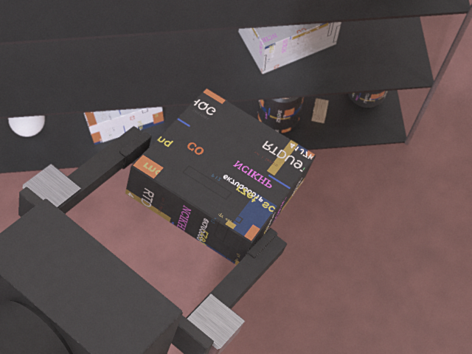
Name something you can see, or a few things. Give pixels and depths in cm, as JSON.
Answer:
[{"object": "box", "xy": [219, 175], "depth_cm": 44.8}]

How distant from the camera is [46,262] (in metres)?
0.377

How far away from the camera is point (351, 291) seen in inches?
48.52

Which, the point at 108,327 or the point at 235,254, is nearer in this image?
the point at 108,327

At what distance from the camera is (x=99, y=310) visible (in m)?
0.369

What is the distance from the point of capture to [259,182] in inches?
17.78

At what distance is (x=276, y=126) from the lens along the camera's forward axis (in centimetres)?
130.6

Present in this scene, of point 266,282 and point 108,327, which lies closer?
point 108,327

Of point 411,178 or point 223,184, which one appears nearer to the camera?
point 223,184

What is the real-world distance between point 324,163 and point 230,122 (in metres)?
0.856

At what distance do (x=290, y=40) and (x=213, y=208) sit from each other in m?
0.715

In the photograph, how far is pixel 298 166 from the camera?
18.34 inches

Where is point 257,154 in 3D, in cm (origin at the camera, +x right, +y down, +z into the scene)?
(1.2, -1.3, 46.4)

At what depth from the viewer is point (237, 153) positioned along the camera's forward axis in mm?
461

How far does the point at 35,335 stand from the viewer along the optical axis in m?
0.355

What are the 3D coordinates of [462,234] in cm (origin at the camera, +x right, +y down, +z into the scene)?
(35.9, 9.1, 127.3)

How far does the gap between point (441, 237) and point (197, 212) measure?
0.909 metres

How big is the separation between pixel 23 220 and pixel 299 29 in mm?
781
